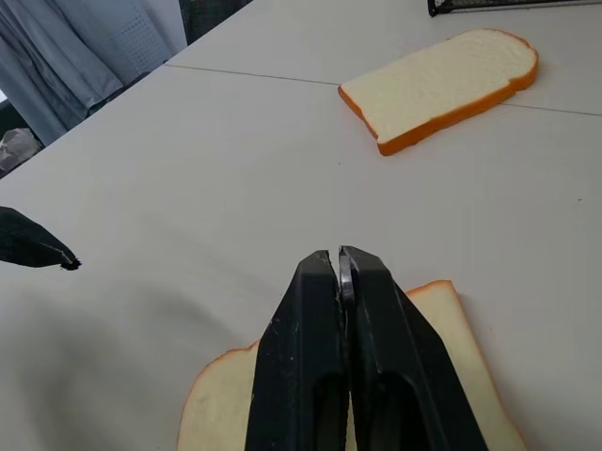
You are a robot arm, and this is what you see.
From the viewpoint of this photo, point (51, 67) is 107.7 centimeters away.
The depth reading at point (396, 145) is 25.9 centimeters.
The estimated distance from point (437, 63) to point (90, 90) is 117.0 centimeters.
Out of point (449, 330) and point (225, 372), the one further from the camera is point (225, 372).
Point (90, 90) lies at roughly 114.8 centimeters from the camera.
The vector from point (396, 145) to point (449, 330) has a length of 14.6 centimeters.
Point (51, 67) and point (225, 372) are 124.8 centimeters apart.
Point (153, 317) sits 23.9 centimeters from the camera.
